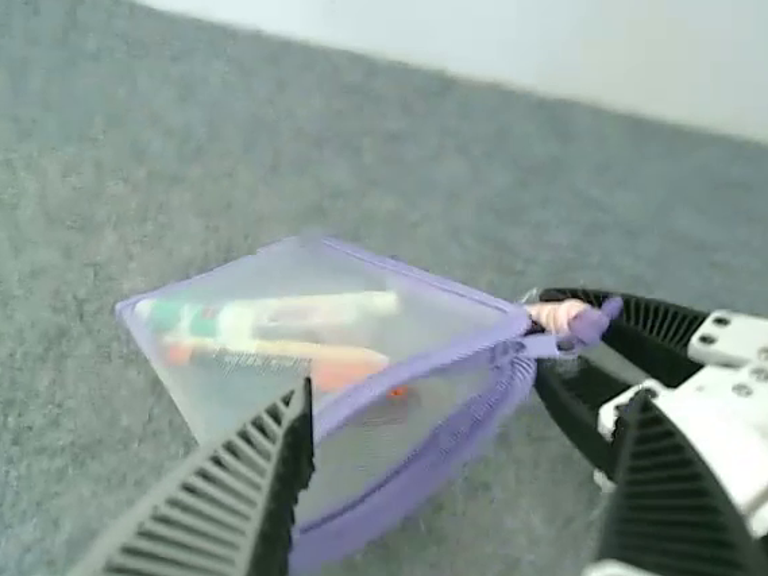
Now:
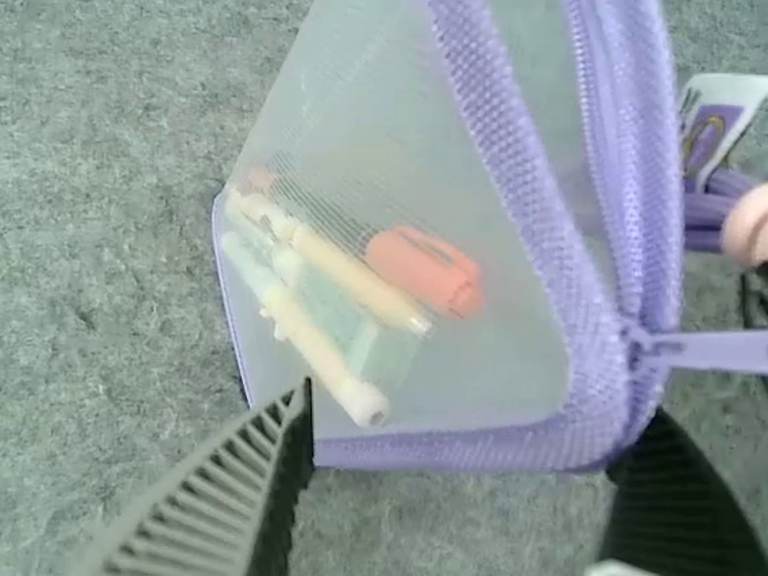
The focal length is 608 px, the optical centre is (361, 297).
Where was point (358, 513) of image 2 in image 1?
out of view
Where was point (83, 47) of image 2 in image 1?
[208, 212]
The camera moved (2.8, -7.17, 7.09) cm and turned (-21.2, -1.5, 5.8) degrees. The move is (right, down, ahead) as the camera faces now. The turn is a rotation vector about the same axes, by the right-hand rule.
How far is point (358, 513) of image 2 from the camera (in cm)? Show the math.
In image 1: out of view, so can't triangulate
Estimated depth ≈ 28.0 cm
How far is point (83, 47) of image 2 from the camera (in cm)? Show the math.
In image 1: (208, 212)
Lens distortion: small
Corrected for the turn = (208, 212) rotated by (21.2, 1.5, -5.8) degrees = (186, -22)
Disparity in x = 186 − 83 = 103 px
Pixels from centre = 186 − 361 = -175 px
Depth = (focal length × move right − pixels from centre × move ahead) ÷ disparity = (608 × 2.8 − (-175) × 7.09) ÷ 103 = (1702.4 − (-1240.75)) ÷ 103 = 2943.15 ÷ 103 = 28.6 cm
